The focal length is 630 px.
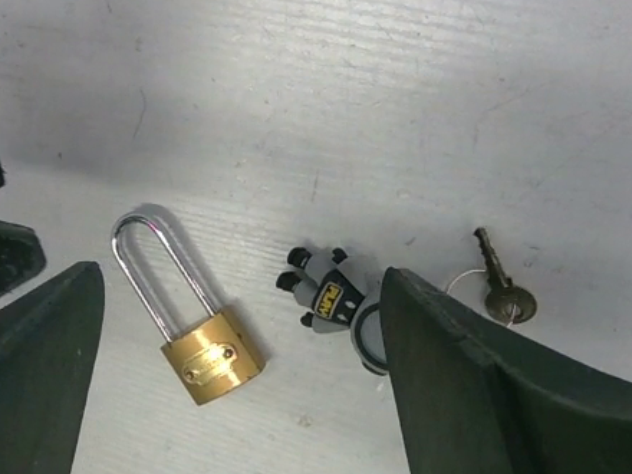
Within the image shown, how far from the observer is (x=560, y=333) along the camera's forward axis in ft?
0.678

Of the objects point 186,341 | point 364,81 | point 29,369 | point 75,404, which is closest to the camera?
point 29,369

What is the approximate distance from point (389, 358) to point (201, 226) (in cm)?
10.4

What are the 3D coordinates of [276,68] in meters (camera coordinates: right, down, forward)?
(-0.013, -0.056, 0.204)

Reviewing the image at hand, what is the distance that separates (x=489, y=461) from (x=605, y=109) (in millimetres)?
136

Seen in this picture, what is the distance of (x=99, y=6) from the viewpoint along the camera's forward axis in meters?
0.211

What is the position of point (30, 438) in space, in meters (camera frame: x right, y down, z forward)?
(-0.046, 0.033, 0.098)

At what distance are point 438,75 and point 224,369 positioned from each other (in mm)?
122

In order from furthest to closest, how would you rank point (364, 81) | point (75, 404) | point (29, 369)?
point (364, 81), point (75, 404), point (29, 369)

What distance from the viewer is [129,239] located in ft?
0.757

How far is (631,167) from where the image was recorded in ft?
0.626

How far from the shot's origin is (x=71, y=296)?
120 millimetres

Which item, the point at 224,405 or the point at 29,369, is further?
the point at 224,405

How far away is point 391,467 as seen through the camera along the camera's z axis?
9.05 inches

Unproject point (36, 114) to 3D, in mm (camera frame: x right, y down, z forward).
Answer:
(-107, -47, 226)

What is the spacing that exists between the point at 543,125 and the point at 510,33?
2.9 cm

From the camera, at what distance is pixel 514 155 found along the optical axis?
0.196 metres

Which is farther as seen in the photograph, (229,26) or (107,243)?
(107,243)

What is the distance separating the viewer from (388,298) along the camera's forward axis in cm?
14.4

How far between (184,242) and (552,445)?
173 millimetres

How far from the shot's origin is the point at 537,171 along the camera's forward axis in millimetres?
196

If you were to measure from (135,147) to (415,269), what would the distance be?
10.8cm

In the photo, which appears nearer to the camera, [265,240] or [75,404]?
[75,404]
